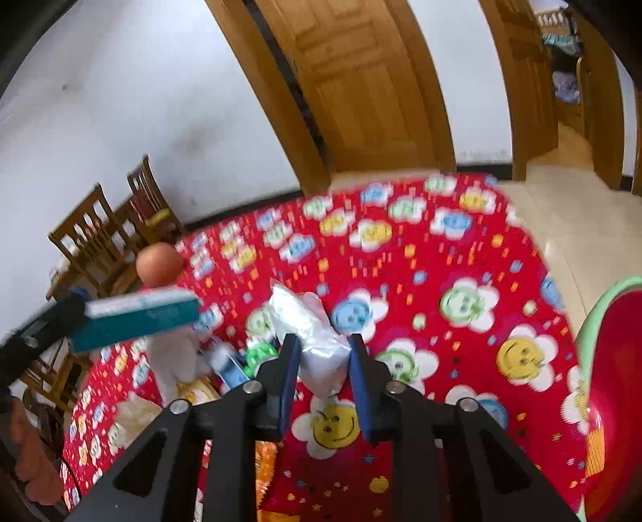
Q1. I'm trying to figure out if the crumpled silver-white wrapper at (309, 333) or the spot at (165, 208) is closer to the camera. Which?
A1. crumpled silver-white wrapper at (309, 333)

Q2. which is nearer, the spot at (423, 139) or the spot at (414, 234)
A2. spot at (414, 234)

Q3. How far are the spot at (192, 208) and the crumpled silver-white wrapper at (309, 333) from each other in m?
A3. 2.351

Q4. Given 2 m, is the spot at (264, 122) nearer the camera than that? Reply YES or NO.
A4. YES

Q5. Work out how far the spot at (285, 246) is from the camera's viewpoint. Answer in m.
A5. 0.255

